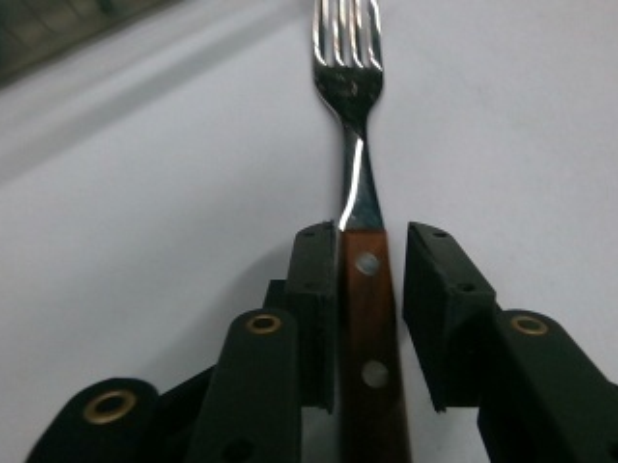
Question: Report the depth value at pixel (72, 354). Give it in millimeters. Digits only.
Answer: 106

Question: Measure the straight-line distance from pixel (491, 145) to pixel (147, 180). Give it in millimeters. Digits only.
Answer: 108

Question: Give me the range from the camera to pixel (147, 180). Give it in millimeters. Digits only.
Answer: 126

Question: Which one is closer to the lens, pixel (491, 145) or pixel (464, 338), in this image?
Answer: pixel (464, 338)

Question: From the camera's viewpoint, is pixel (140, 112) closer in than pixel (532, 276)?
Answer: No

